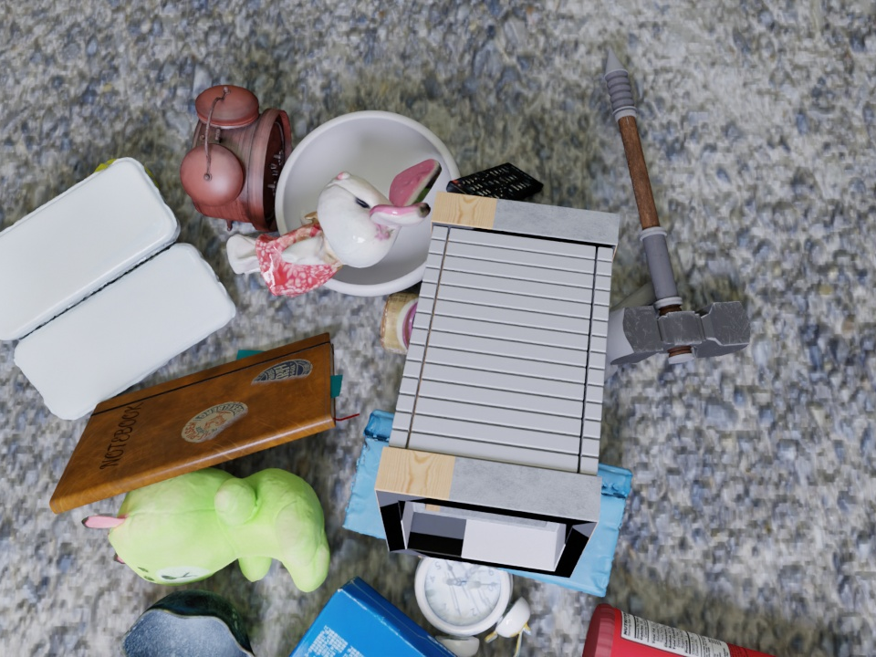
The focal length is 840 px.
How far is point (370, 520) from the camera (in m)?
0.685
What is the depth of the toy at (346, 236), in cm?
71.6
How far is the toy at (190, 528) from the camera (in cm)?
71.8
